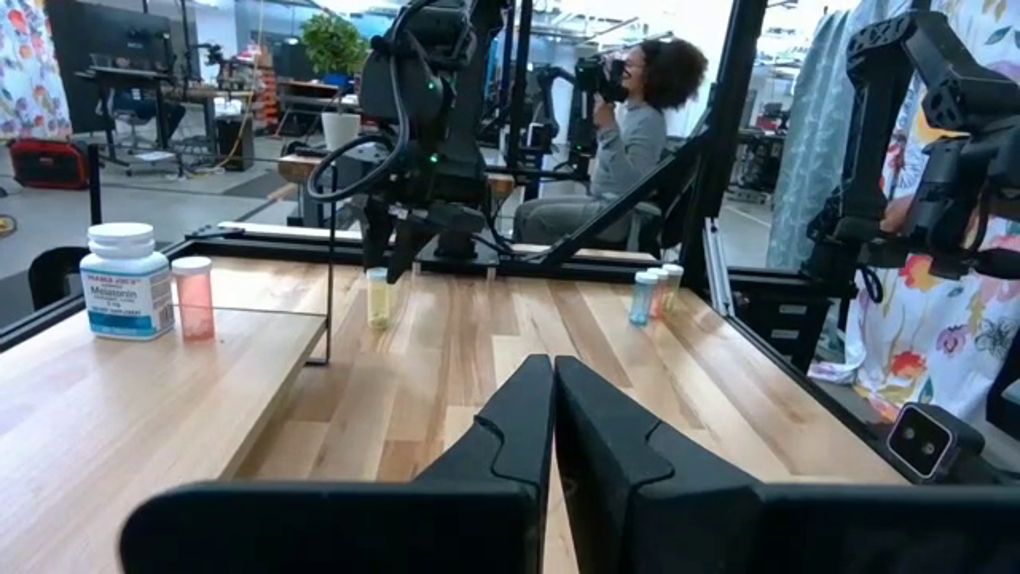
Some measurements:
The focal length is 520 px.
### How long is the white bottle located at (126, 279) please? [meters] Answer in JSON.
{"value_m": 0.091}

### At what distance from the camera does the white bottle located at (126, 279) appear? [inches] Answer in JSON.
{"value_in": 14.9}

